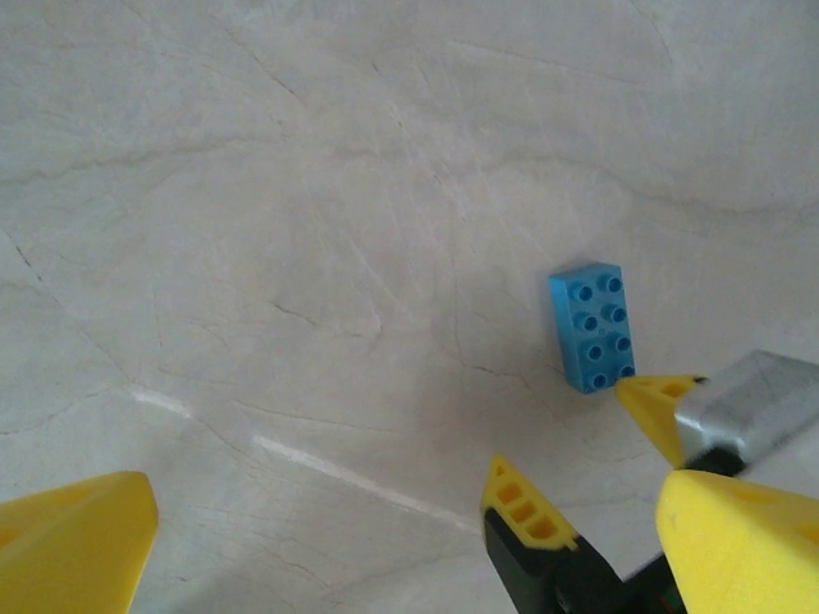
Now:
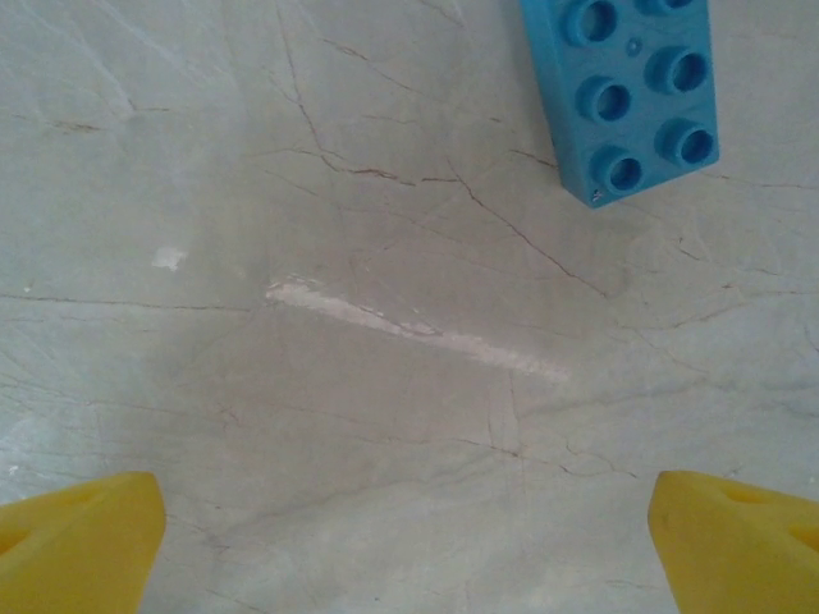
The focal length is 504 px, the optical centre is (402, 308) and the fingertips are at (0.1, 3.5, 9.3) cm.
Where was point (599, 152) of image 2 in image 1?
[589, 371]
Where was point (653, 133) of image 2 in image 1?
[610, 366]
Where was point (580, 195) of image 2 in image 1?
[578, 388]
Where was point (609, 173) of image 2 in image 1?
[593, 380]
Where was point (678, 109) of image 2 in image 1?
[620, 358]
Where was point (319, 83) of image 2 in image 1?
[465, 327]
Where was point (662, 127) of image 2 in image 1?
[614, 364]
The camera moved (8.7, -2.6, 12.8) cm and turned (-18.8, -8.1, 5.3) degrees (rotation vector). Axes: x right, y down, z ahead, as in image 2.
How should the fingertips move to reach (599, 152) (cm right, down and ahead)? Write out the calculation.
Match in image 1: (589, 371)
Lens distortion: small
Corrected for the turn = (589, 371) rotated by (18.8, 8.1, -5.3) degrees = (678, 179)
Parallax in x = 678 − 599 = 79 px
Pixels from centre = 678 − 402 = 276 px
Depth = (focal length × move right − pixels from centre × move ahead) / parallax = (504 × 8.7 − 276 × 12.8) / 79 = (4384.8 − 3532.8) / 79 = 852 / 79 = 10.8 cm
Right of the camera = (x − centre x) × depth / focal length = (599 − 402) × 10.8 / 504 = 4.2 cm
Down from the camera = (y − centre y) × depth / focal length = (152 − 308) × 10.8 / 504 = -3.3 cm
Offset = (right, down, depth) − fingertips = (4.2, -3.3, 10.8) − (0.1, 3.5, 9.3) = (4.1, -6.8, 1.5) cm
Between the fingers? no
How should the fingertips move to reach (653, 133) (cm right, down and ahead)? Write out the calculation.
Match in image 1: (610, 366)
Lens distortion: small
Corrected for the turn = (610, 366) rotated by (18.8, 8.1, -5.3) degrees = (703, 171)
Parallax in x = 703 − 653 = 50 px
Pixels from centre = 703 − 402 = 301 px
Depth = (focal length × move right − pixels from centre × move ahead) / parallax = (504 × 8.7 − 301 × 12.8) / 50 = (4384.8 − 3852.8) / 50 = 532 / 50 = 10.6 cm
Right of the camera = (x − centre x) × depth / focal length = (653 − 402) × 10.6 / 504 = 5.3 cm
Down from the camera = (y − centre y) × depth / focal length = (133 − 308) × 10.6 / 504 = -3.7 cm
Offset = (right, down, depth) − fingertips = (5.3, -3.7, 10.6) − (0.1, 3.5, 9.3) = (5.2, -7.2, 1.3) cm
Between the fingers? no
